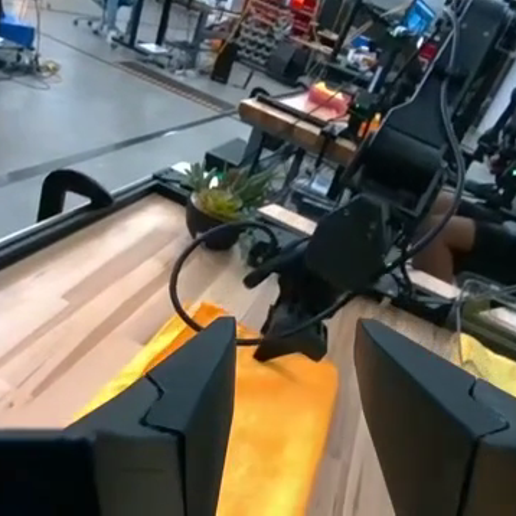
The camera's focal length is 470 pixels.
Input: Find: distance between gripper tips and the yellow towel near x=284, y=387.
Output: 39.7 cm away.
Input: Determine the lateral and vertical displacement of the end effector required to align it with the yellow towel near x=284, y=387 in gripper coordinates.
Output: Go 1.3 cm to the right and 23.6 cm down.
